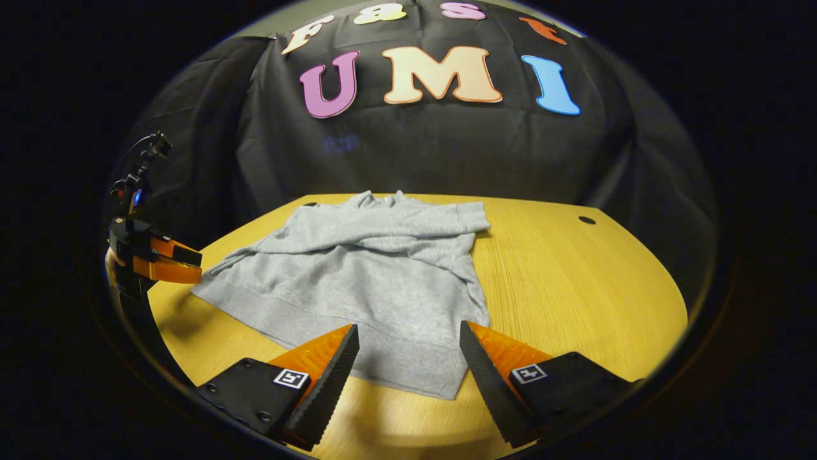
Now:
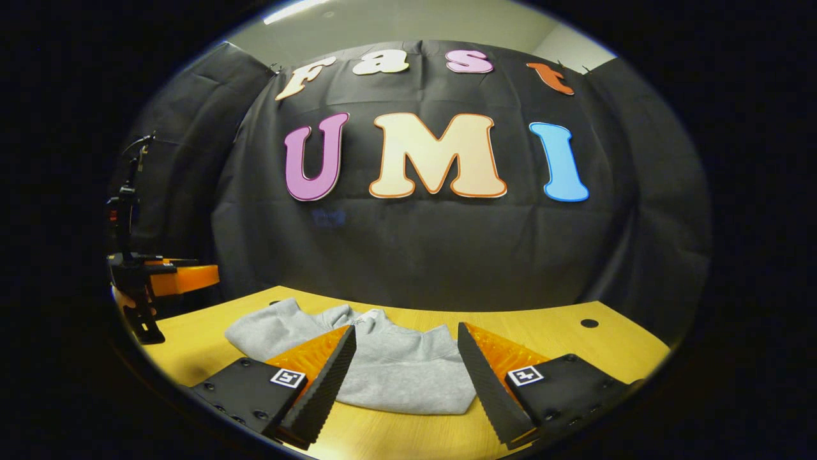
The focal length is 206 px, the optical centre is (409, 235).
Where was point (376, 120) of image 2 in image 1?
[384, 53]
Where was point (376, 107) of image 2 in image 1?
[382, 45]
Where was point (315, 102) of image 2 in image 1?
[324, 47]
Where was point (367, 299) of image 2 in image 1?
[387, 189]
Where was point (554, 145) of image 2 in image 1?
[546, 73]
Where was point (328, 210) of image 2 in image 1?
[348, 120]
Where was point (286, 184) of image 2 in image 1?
[306, 109]
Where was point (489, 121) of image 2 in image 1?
[484, 52]
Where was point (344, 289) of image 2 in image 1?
[367, 183]
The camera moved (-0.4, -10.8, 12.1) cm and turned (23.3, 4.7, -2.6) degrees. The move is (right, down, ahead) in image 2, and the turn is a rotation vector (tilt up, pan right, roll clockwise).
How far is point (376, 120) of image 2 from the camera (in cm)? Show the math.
Match in image 1: (384, 53)
Lens distortion: too large to triangulate
Estimated depth ~ 53.7 cm
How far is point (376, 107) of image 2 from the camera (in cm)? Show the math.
Match in image 1: (382, 45)
Lens distortion: too large to triangulate
Estimated depth ~ 53.9 cm
